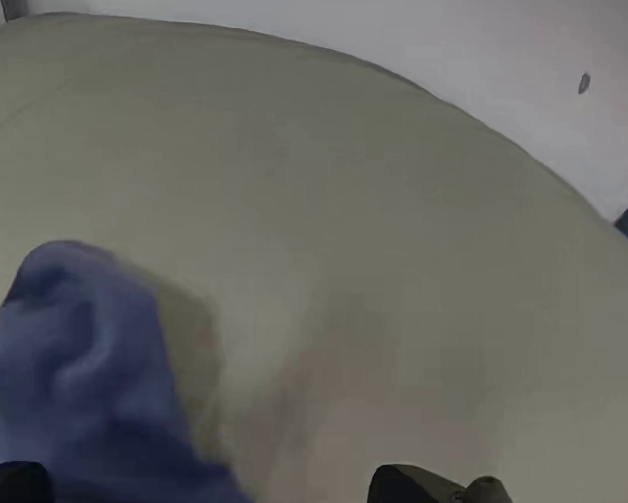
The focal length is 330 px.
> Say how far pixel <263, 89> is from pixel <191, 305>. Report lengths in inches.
approximately 11.9 inches
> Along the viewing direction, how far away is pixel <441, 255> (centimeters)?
approximately 24.4 centimeters
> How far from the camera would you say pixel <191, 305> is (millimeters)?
approximately 161 millimeters
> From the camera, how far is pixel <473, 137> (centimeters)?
approximately 46.0 centimeters
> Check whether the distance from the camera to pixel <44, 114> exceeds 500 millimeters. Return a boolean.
false
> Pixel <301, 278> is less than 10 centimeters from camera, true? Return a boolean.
false
